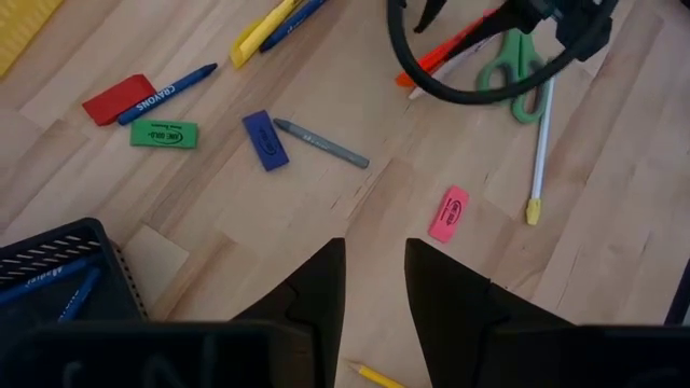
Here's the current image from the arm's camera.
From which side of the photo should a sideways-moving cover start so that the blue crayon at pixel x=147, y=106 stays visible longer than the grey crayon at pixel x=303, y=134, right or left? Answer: Right
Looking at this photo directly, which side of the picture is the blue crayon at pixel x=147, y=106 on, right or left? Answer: Left
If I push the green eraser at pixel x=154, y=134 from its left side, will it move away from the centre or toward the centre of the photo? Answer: Toward the centre
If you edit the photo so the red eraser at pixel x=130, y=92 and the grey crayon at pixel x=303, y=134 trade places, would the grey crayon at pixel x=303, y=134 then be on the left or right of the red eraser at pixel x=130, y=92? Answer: Left
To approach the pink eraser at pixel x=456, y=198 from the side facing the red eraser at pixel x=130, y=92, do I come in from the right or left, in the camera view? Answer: Left
